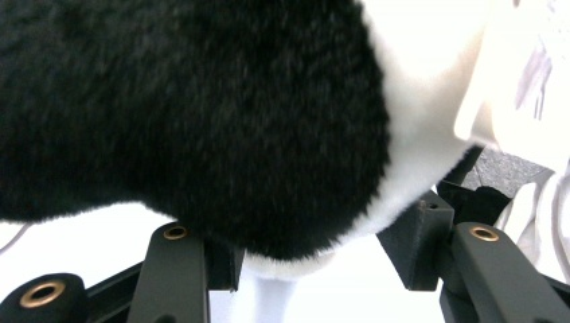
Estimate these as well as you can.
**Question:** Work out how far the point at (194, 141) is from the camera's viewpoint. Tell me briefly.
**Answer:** Approximately 6.7 cm.

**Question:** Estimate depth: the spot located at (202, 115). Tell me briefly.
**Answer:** 6.3 cm or so.

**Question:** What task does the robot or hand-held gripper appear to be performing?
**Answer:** It appears to be grasping or handling a soft plush object.

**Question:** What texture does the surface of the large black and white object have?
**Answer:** It has a soft, fuzzy, short-pile texture resembling fur.

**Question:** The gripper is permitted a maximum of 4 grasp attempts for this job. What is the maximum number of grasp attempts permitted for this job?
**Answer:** 4 grasp attempts

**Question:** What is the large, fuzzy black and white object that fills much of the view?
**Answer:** A plush toy

